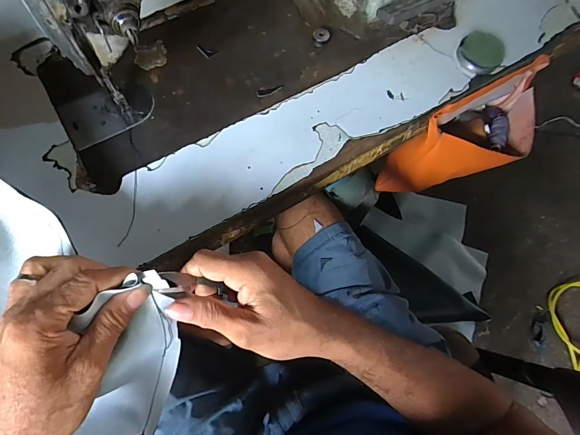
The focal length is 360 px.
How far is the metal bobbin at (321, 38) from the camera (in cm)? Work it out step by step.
Opposite edges: (320, 27), (320, 46)
Physical span ≈ 2.5 cm
Span in pixels = 46 - 27 = 19 px
Distance from the camera = focal length * physical span / span in pixels = 360 * 2.5 / 19 = 47.4 cm
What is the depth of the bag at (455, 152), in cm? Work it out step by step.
Opposite edges: (375, 188), (549, 58)
Physical span ≈ 31.5 cm
Span in pixels = sqrt((549 - 375)^2 + (188 - 58)^2) = 217 px
Distance from the camera = focal length * physical span / span in pixels = 360 * 31.5 / 217 = 52.3 cm
